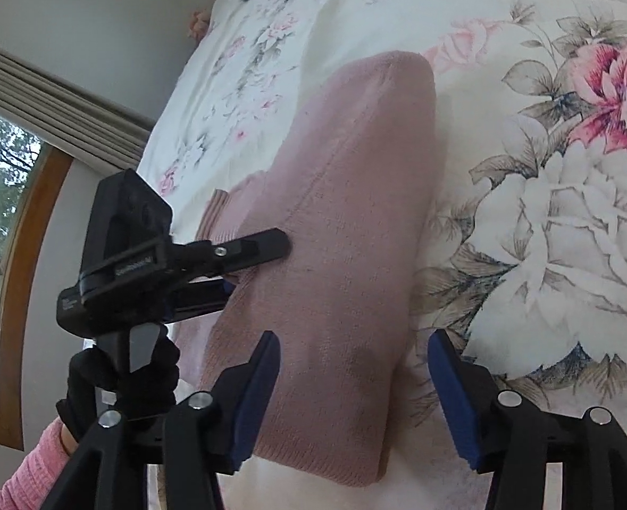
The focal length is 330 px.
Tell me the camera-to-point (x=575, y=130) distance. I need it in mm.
136
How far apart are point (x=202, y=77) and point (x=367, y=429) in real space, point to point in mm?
962
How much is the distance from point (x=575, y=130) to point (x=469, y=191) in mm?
81
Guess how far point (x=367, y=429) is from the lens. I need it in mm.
160
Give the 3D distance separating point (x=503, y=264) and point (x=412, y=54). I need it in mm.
166
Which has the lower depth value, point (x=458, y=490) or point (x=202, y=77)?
point (x=458, y=490)
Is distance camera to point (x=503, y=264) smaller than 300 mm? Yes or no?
yes
